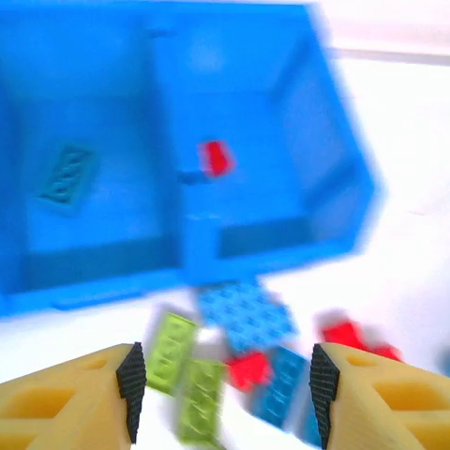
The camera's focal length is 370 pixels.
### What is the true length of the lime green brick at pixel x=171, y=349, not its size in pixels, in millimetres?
62 mm

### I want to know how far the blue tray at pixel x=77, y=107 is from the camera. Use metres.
0.383 m

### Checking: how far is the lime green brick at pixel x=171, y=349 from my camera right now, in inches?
12.7 in

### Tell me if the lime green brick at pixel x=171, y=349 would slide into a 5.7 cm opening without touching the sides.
Yes

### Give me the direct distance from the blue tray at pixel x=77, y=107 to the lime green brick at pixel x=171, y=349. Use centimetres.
26.2 cm

